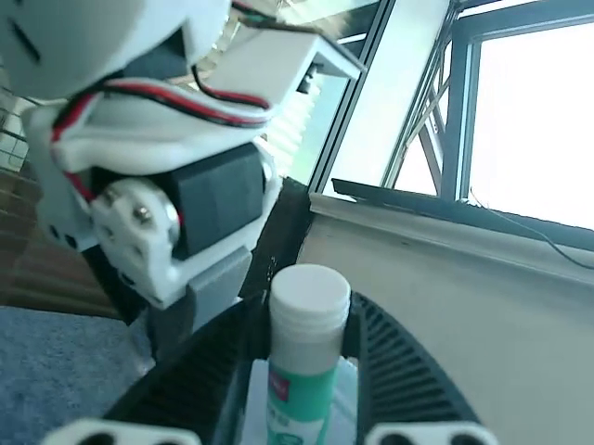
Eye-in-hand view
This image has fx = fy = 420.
### The cream ledge at <445, 239> is how far from the camera, in inches?
~20.3 inches

### Which is further off, the surface at <135, 431> or the surface at <434, 68>?
The surface at <434, 68>

### What's the camera's distance to the surface at <361, 146>, in inches?
~28.2 inches

### Distance, the cream ledge at <445, 239> to the surface at <462, 250>, in inches?
~1.0 inches

### At what distance from the camera does the surface at <462, 250> appear, in inches?
~19.7 inches

### Give me the depth of the surface at <561, 368>. (Unit: inches)
~16.7 inches

